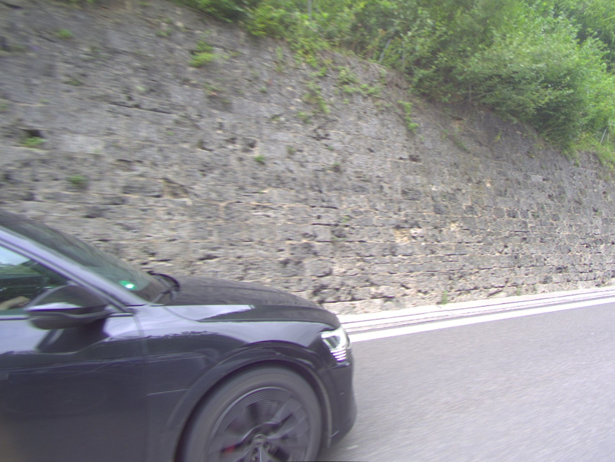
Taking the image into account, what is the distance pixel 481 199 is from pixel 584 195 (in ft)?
17.3

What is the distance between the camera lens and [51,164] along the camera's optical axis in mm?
5008

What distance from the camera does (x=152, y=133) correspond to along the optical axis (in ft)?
18.7

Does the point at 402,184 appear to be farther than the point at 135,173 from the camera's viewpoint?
Yes

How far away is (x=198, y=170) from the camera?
589cm

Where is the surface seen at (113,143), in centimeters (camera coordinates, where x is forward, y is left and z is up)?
(540, 269, 117)

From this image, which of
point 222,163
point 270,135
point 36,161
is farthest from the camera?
point 270,135

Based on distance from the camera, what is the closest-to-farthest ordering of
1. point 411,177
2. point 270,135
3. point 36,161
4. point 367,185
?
1. point 36,161
2. point 270,135
3. point 367,185
4. point 411,177

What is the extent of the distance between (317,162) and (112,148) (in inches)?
128

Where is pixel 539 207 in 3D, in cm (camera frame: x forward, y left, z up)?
(1028, -649, 64)

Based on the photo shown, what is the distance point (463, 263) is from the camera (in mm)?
8193

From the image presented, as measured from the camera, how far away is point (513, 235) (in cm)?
932

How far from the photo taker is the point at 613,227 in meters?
12.0

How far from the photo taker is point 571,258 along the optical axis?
10.4 m

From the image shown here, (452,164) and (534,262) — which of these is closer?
(452,164)

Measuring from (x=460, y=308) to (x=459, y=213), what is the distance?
229 centimetres

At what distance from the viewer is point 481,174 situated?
925cm

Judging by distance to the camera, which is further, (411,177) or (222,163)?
(411,177)

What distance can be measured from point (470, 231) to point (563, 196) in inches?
186

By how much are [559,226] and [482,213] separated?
3317 mm

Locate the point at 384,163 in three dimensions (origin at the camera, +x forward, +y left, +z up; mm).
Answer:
(7779, -1594, 1342)

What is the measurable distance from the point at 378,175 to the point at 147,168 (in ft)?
14.0

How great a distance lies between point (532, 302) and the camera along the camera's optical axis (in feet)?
25.7
